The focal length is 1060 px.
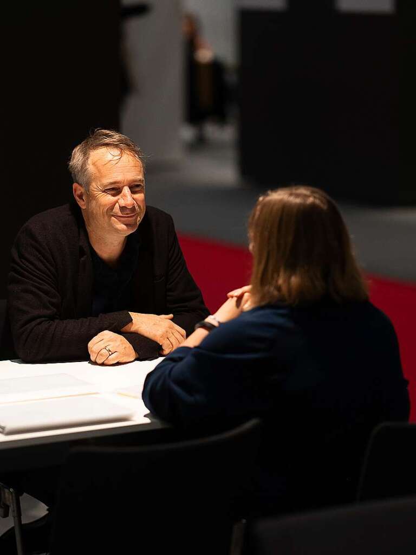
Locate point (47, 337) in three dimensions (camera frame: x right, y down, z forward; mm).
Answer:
(-468, 175, 3090)

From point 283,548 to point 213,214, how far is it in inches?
331

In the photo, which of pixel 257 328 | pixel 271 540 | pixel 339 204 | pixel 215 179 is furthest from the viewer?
pixel 215 179

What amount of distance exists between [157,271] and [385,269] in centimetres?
447

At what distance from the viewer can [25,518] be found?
12.5 ft

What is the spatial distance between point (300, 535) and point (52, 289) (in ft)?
5.39

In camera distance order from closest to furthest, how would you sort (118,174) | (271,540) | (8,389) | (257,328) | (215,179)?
(271,540), (257,328), (8,389), (118,174), (215,179)

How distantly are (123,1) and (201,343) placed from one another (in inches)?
410

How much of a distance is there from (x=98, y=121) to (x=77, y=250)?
158 centimetres

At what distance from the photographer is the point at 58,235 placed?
3.31 meters

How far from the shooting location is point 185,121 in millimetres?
15719

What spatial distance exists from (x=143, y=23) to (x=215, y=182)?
80.9 inches

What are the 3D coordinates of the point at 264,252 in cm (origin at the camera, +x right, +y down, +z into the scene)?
(13, -6, 238)

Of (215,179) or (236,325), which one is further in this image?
(215,179)

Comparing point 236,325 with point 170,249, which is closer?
point 236,325

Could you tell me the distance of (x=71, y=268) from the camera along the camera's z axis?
3307 millimetres

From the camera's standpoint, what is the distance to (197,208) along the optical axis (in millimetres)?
10508

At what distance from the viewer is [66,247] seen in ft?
10.8

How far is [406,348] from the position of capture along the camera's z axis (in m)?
5.63

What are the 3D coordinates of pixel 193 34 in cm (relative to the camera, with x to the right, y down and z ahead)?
(-21, -339, 1479)

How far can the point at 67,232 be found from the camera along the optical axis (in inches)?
131

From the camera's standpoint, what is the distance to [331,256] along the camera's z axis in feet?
7.77

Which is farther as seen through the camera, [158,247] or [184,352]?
[158,247]
